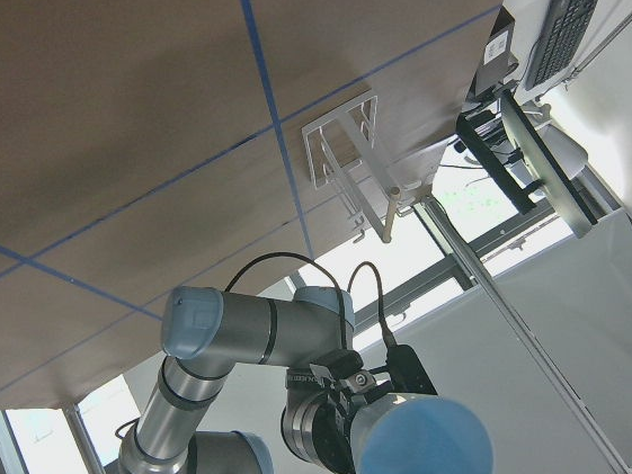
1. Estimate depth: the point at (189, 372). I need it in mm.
approx. 625 mm
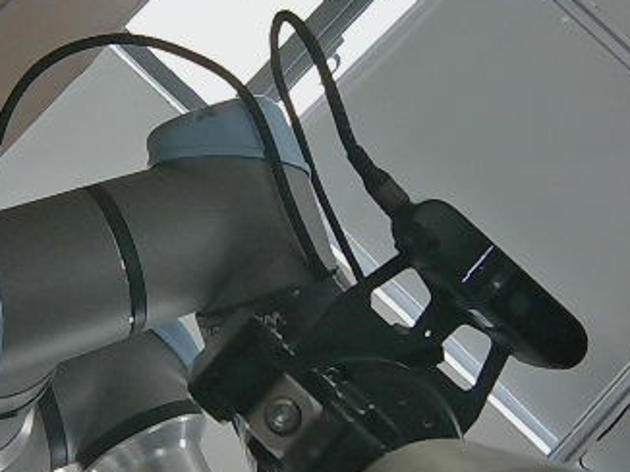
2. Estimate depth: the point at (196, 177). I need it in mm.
approx. 457 mm
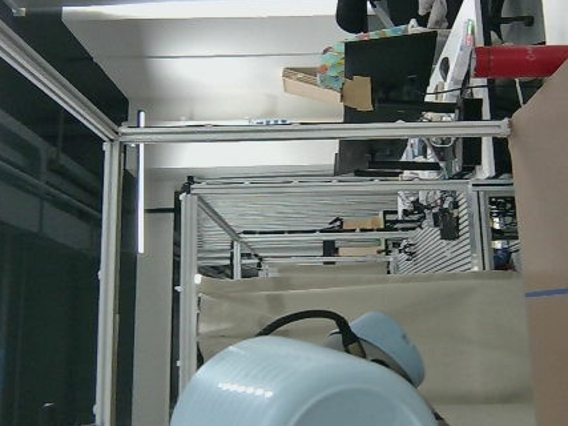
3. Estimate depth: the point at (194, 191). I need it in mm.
approx. 2074 mm
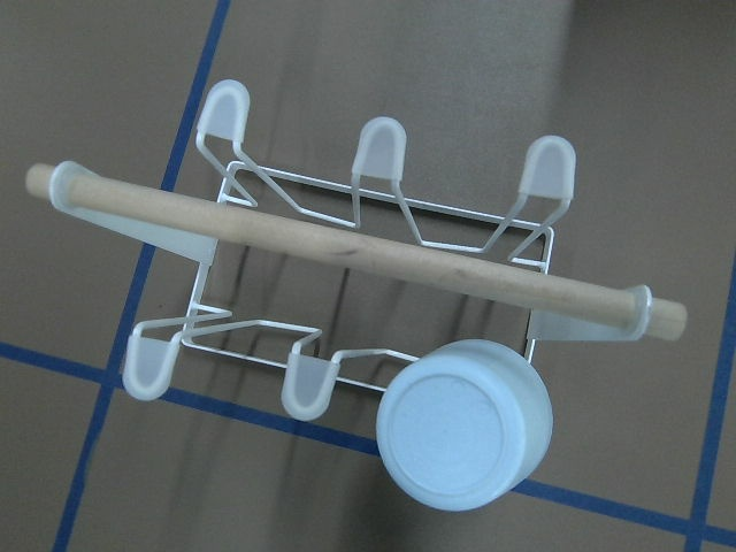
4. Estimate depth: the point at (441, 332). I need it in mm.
approx. 359 mm
